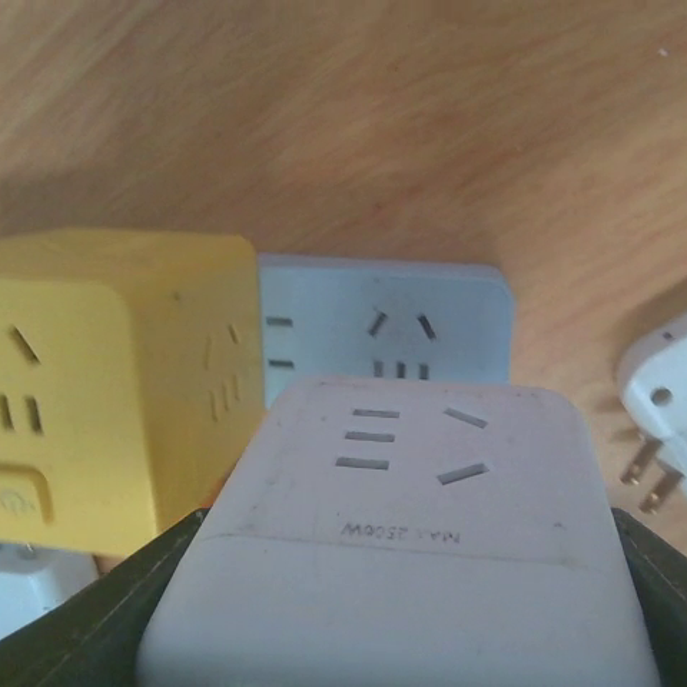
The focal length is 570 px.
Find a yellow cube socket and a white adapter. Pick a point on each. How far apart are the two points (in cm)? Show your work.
Yellow cube socket: at (108, 344), depth ≈ 10.0 cm
White adapter: at (405, 533), depth ≈ 7.1 cm
Offset in the image plane ≈ 5.8 cm
Depth offset = 10.0 − 7.1 = 2.9 cm
Total distance = √(offset in the image plane² + depth offset²) = √(5.8² + 2.9²) = 6.5 cm
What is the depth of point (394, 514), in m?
0.07
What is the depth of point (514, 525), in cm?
7.3
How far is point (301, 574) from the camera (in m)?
0.07
